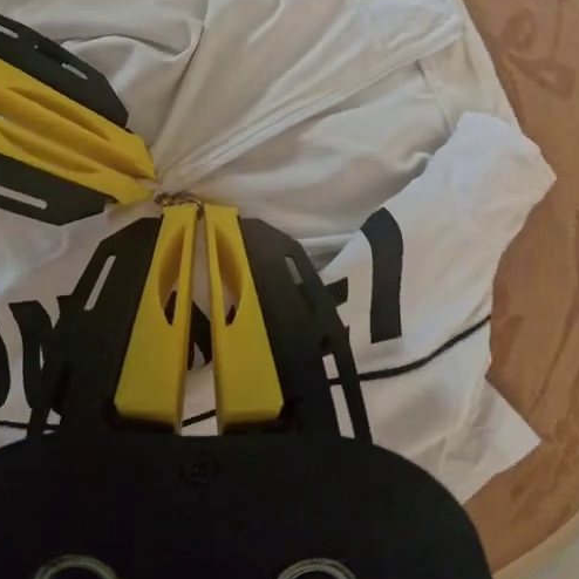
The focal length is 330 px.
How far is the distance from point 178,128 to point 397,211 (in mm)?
165

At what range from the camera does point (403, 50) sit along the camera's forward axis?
0.217m

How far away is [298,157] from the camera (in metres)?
0.216

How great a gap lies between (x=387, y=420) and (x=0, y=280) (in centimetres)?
33.0

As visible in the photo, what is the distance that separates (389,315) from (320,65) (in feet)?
0.616

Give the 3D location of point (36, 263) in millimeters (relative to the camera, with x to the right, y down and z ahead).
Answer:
(-184, -11, 194)

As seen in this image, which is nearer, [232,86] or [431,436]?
[232,86]

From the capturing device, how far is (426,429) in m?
0.269

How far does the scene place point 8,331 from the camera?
196 mm

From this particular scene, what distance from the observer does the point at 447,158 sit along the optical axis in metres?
0.233

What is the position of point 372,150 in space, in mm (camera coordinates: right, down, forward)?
(64, -96, 225)

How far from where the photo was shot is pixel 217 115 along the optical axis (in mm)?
195

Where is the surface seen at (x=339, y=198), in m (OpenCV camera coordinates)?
(0.036, -0.061, 0.226)

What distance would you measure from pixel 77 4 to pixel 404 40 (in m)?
0.269

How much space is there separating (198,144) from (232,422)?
0.186 meters

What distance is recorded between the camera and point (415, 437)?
26.9 cm

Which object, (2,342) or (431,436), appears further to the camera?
(431,436)

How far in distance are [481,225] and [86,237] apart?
0.995 feet

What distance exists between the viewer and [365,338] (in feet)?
0.799

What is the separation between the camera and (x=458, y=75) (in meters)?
0.235
